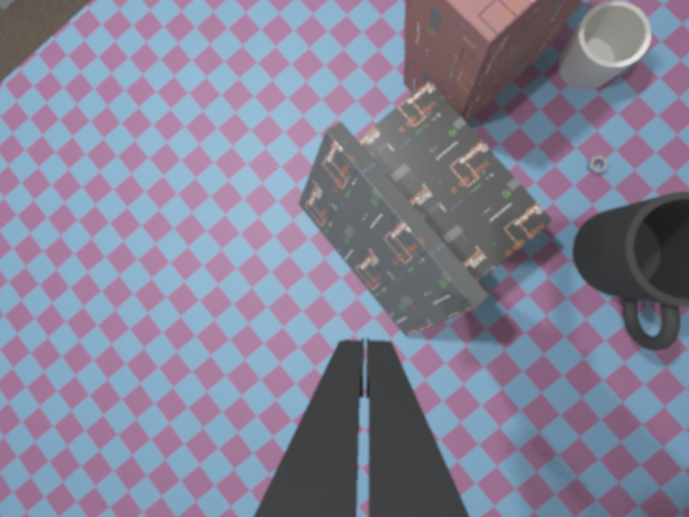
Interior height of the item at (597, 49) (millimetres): 40 millimeters
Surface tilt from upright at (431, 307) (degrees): 30 deg
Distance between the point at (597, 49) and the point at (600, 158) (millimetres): 91 millimeters
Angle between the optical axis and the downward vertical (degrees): 8 deg
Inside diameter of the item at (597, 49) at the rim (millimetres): 43 millimeters
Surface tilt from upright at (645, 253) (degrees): 90 deg
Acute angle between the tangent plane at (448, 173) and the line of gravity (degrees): 90 deg
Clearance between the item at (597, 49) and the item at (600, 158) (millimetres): 57 millimeters
